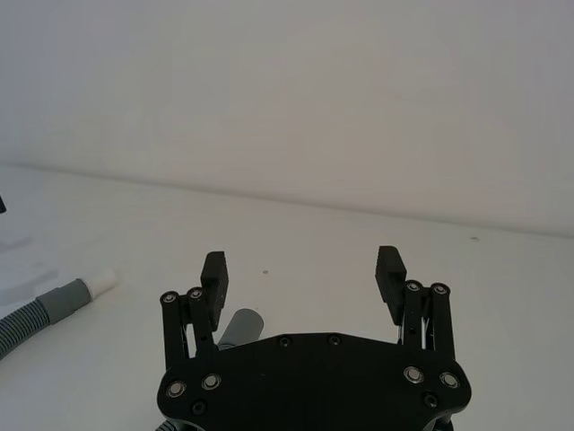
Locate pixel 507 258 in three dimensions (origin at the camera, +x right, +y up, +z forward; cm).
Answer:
(25.9, -5.1, 41.4)

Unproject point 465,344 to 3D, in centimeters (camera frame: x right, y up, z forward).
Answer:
(15.5, -11.3, 30.6)

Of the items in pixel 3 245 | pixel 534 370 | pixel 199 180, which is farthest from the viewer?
pixel 199 180

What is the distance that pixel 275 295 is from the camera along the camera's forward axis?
34.3 centimetres

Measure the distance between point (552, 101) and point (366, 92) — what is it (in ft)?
0.657

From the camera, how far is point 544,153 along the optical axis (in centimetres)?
41.1

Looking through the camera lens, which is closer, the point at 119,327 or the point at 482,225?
the point at 119,327

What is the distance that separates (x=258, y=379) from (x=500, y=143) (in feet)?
1.395

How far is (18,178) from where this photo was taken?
20.87 inches

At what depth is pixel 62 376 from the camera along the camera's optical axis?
265mm

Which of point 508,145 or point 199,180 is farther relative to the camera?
point 199,180

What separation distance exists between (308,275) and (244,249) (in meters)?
0.081

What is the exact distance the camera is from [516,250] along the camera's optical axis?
429 millimetres

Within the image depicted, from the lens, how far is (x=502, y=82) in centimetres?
38.0

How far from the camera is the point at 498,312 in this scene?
0.340 meters

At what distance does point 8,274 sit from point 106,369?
0.171m

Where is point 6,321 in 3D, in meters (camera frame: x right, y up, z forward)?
(-0.230, -0.087, 0.285)

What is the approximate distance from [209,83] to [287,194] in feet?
0.595

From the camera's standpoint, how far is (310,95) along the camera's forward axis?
1.403 ft

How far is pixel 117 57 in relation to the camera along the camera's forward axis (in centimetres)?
45.5

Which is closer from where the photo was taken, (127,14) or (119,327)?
(119,327)

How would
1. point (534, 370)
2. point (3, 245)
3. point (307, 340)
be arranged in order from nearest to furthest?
point (307, 340), point (534, 370), point (3, 245)

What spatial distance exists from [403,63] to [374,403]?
0.380m
